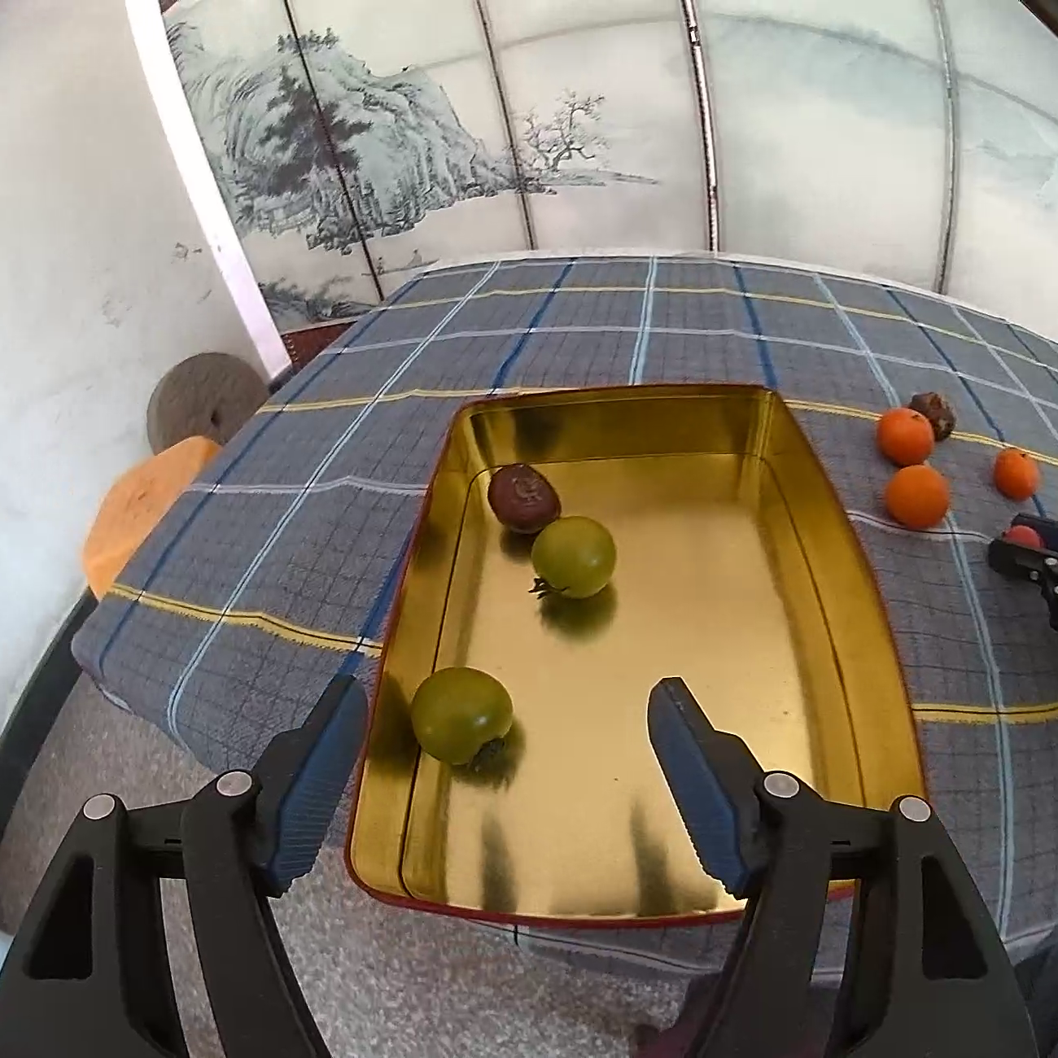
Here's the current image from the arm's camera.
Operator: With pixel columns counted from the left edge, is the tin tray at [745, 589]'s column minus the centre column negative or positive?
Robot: positive
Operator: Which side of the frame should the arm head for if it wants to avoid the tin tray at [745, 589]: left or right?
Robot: left
